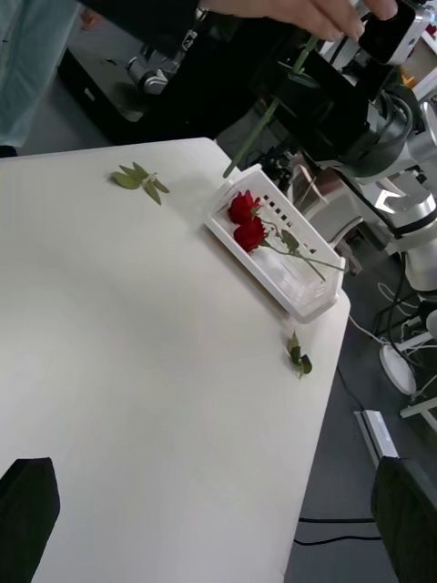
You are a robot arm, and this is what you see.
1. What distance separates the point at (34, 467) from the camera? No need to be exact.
0.1 m.
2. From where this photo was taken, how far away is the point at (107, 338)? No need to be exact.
0.5 m.
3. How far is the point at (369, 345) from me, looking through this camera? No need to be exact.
3.0 m.
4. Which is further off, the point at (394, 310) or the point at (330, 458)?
The point at (394, 310).
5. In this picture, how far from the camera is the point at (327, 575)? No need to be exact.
1.5 m.
